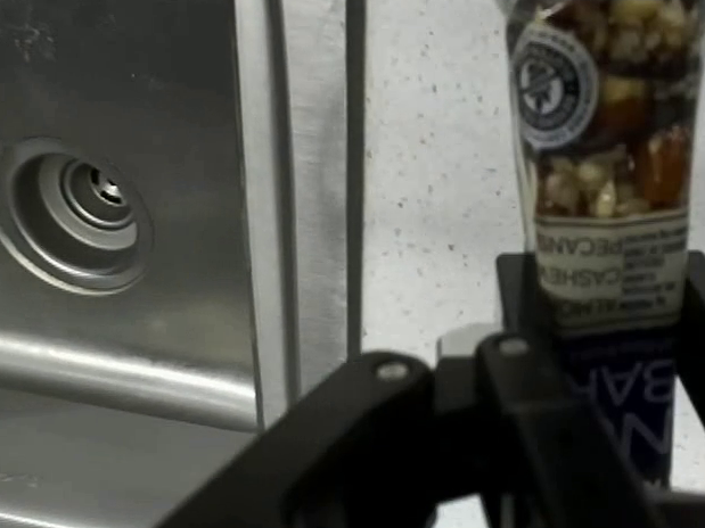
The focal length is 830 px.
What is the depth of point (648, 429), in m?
0.158
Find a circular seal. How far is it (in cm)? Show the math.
Position in the image: (552, 68)
Endpoints: (544, 23), (566, 144)
Span in the image = √((566 - 544)² + (144 - 23)²) = 123 px
True span ≈ 2.0 cm
Distance from the camera = focal length · true span / span in the image = 830 · 2.0 / 123 = 13.5 cm
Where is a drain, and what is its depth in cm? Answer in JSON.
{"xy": [66, 213], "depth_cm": 56.8}
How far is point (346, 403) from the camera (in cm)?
11.2
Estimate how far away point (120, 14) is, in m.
0.455
